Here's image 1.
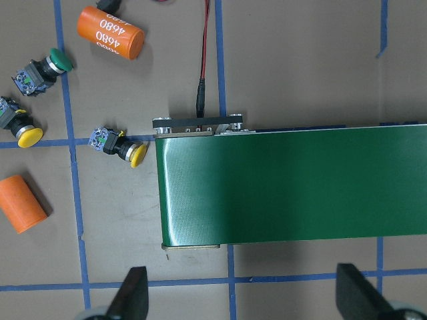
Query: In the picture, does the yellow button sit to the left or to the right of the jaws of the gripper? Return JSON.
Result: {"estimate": "left"}
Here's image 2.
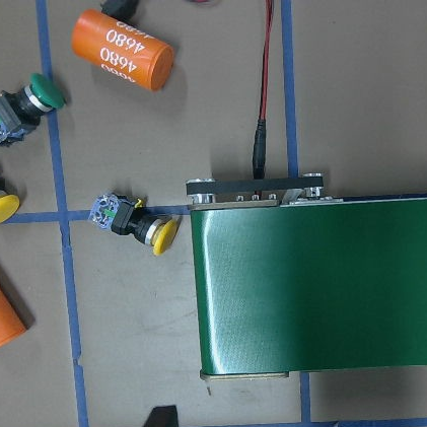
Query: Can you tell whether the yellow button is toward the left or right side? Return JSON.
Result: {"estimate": "left"}
